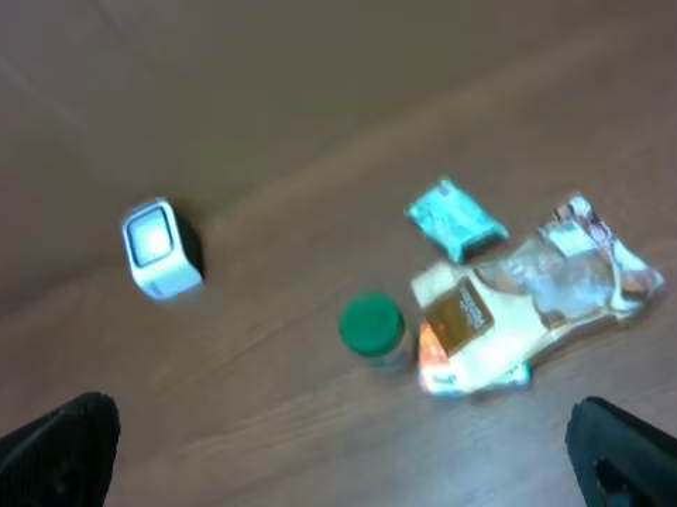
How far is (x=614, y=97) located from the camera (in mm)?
589

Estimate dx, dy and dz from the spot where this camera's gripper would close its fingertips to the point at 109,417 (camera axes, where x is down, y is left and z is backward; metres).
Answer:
(-0.001, 0.050, 0.000)

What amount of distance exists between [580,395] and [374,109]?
50.0 cm

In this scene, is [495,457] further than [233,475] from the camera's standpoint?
No

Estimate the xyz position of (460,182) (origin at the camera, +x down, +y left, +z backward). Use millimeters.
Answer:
(-97, -167, -618)

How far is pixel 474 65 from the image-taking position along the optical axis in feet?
2.297

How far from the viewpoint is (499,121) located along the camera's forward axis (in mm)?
644

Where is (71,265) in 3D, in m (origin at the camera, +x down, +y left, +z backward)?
(0.022, 0.483, -0.841)

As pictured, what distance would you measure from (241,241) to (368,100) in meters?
0.296

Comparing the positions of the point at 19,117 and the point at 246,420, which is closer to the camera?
the point at 246,420

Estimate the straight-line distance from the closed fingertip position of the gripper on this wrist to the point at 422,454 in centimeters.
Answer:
41.7

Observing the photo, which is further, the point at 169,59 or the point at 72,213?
the point at 72,213

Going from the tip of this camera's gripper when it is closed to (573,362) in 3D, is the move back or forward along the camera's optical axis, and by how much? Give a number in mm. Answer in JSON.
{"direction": "forward", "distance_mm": 356}

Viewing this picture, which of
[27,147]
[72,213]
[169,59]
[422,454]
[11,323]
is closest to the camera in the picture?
[422,454]

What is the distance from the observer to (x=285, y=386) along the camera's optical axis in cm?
56.5

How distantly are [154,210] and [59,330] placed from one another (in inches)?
11.31

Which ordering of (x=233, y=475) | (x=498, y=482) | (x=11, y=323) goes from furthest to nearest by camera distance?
(x=11, y=323), (x=233, y=475), (x=498, y=482)

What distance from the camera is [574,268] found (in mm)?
466

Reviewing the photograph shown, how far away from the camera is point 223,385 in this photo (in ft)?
1.978

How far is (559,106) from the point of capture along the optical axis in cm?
61.8

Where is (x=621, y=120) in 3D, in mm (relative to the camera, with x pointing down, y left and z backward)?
(-171, -363, -569)

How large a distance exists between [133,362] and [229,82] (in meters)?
0.429

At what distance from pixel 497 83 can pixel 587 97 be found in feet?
0.438

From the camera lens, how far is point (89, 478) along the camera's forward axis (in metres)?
0.087

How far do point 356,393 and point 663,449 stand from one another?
18.83 inches

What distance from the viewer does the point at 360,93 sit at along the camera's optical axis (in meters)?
0.696

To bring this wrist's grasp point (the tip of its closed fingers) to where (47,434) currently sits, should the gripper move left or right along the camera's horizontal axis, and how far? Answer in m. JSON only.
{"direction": "left", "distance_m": 0.051}
